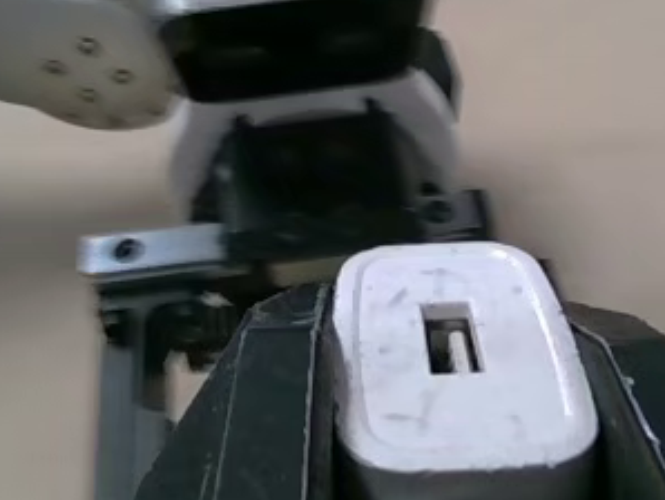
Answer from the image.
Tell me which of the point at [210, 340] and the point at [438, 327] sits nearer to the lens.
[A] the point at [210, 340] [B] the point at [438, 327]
[B] the point at [438, 327]
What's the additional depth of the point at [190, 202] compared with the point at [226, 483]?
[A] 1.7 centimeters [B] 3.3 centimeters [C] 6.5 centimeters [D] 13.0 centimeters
[D] 13.0 centimeters
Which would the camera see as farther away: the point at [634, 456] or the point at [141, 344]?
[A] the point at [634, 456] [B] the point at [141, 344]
[B] the point at [141, 344]
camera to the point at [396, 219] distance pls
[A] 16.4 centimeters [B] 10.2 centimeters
[A] 16.4 centimeters
